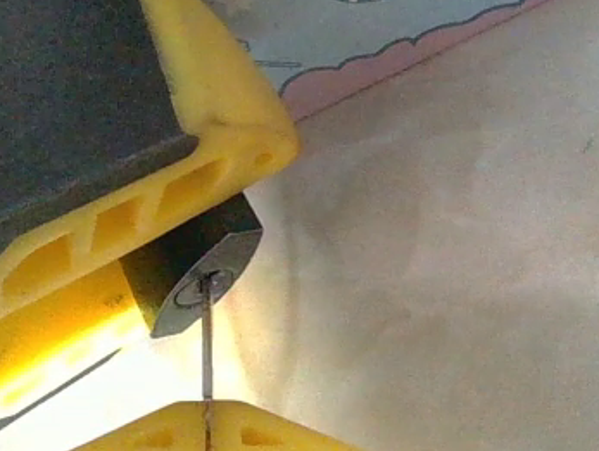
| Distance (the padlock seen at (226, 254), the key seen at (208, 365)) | 2.2 cm |
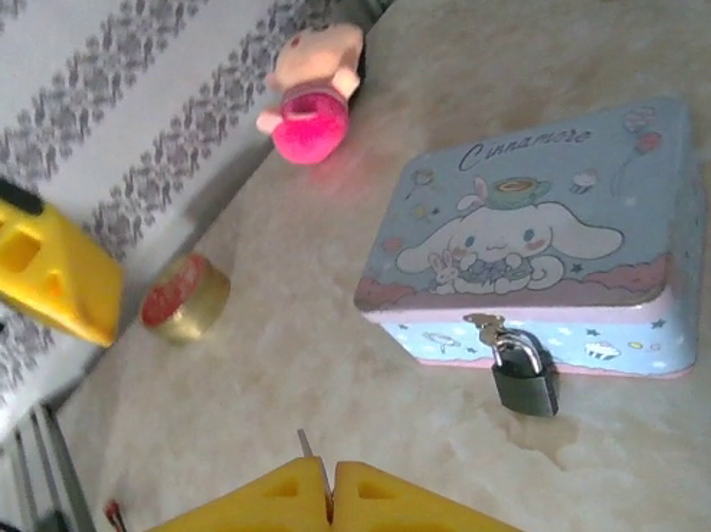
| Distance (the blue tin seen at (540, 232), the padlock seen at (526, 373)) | 7.6 cm |
